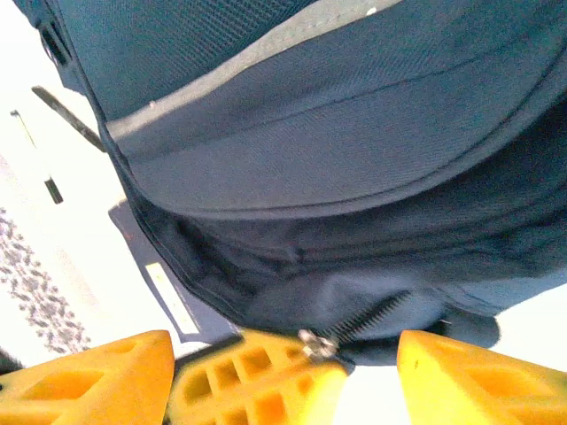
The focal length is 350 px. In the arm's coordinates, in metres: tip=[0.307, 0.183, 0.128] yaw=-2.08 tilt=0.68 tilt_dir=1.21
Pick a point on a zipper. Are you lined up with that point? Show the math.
Zipper: pixel (371, 314)
Going straight down, the gripper lands at: (353, 275)
Gap right in the image ≈ 0.009 m
Gap up in the image ≈ -0.013 m
Image right, in the arm's axes = (cos(yaw), sin(yaw)) = (cos(-2.08), sin(-2.08)) = (-0.487, -0.873)
Image up, in the arm's axes = (-sin(yaw), cos(yaw)) = (0.873, -0.487)
Move = gap right × image right + gap up × image up = 0.009 × (-0.487, -0.873) + (-0.013) × (0.873, -0.487) = (-0.016, -0.002) m
New position = tip + move = (0.307, 0.183) + (-0.016, -0.002) = (0.291, 0.181) m
Length of the move = √((-0.016)² + (-0.002)²) = 0.016 m
Lined up (within 0.02 m)? 0.016 < 0.02, so yes
